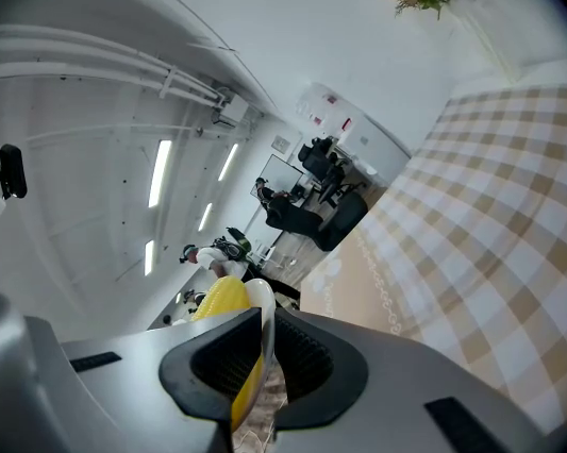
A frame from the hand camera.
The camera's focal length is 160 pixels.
Input: Depth estimate for the point at (307, 141), please.
Output: about 4.68 meters
Input: distance from camera to the point at (164, 118)?
Output: about 2.05 meters
Input: Answer this for the image: the point at (187, 135) closer to the camera than the point at (219, 148)? (yes/no)
Output: yes
